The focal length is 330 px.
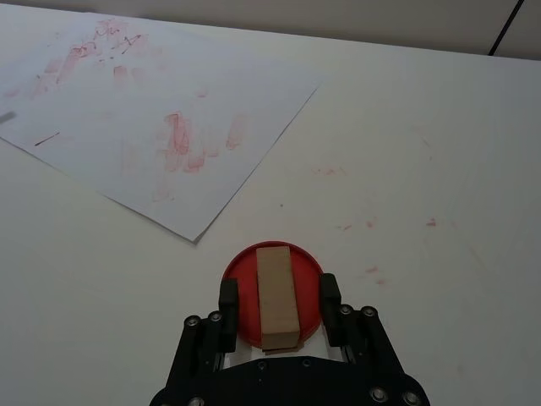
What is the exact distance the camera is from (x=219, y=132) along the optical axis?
29.3cm

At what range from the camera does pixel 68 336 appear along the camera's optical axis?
0.701 feet

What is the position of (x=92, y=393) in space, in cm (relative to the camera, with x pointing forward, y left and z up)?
(19.6, 10.7, -11.4)

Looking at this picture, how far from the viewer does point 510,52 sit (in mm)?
362

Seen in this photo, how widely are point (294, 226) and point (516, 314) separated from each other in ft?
0.513

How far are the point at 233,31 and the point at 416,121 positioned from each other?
0.219 meters

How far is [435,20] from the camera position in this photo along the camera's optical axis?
349 millimetres

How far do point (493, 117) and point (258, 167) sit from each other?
0.701 feet

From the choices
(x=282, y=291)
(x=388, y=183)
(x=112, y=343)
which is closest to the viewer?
(x=282, y=291)

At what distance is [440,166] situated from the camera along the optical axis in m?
0.269

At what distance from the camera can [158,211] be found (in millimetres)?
255

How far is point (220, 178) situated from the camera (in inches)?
10.58

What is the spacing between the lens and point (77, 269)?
0.235 meters

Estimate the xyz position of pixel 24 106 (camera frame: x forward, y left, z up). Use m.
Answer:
(0.305, 0.230, 0.089)

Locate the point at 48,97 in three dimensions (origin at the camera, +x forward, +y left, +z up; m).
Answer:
(0.311, 0.211, 0.100)

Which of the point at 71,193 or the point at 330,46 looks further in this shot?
the point at 330,46

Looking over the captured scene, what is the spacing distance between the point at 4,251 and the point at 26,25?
278 millimetres

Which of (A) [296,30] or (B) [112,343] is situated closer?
(B) [112,343]

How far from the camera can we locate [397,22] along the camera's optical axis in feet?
1.167

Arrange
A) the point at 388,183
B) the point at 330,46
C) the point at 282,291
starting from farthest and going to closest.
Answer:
the point at 330,46 > the point at 388,183 > the point at 282,291

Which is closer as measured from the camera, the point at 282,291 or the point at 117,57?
the point at 282,291

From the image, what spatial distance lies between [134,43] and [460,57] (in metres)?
0.337

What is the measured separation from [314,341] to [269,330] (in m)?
0.038
